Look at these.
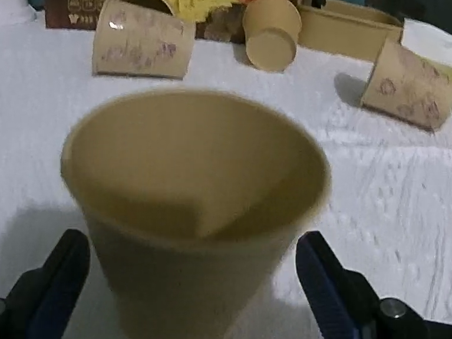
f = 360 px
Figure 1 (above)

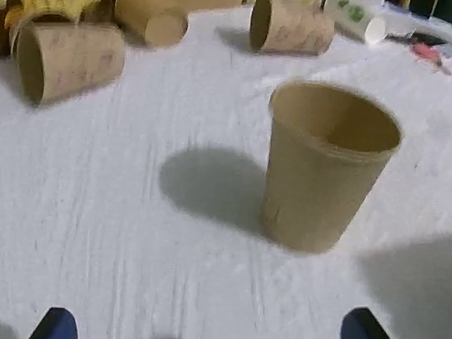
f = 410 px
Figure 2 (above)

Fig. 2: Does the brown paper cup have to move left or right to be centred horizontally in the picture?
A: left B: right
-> A
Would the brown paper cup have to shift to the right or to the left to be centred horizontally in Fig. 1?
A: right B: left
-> A
